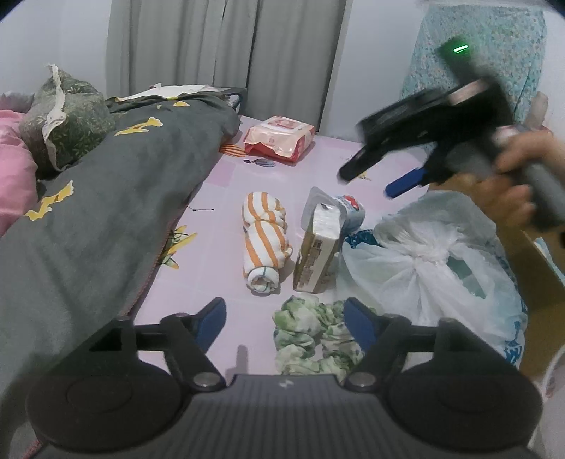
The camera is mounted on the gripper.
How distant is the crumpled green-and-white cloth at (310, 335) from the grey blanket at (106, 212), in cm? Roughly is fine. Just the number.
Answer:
22
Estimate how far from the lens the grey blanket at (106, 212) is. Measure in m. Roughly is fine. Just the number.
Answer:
0.21
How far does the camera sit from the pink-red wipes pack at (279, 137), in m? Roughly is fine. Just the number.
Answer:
0.49
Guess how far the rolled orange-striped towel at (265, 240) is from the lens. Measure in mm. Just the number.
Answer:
256
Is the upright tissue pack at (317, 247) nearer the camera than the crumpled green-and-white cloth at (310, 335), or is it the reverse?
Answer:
crumpled green-and-white cloth
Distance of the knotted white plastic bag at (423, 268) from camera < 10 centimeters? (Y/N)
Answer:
N.
